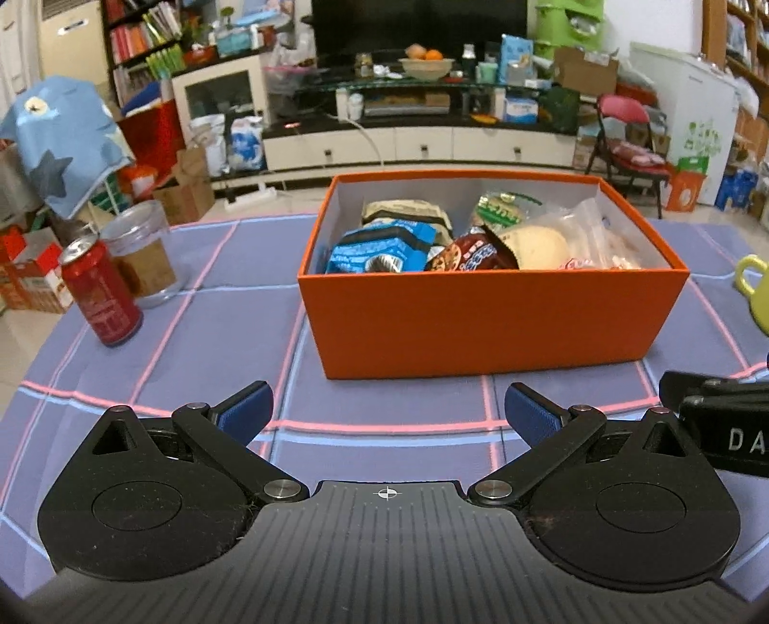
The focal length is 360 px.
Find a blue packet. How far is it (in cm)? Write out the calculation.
Pixel: (388, 246)
Edge pixels: (334, 247), (432, 244)
Span in the image = sqrt((432 - 334)**2 + (247 - 244)**2) = 98 px
Physical span ~ 7.1 cm
Depth = focal length * physical span / span in the image = 360 * 7.1 / 98 = 26.1 cm
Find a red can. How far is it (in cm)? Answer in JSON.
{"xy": [92, 278], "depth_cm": 26.1}
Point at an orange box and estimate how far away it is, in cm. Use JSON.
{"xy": [383, 326], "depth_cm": 23.3}
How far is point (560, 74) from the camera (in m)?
1.291
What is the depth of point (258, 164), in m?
1.454
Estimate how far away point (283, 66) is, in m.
1.276
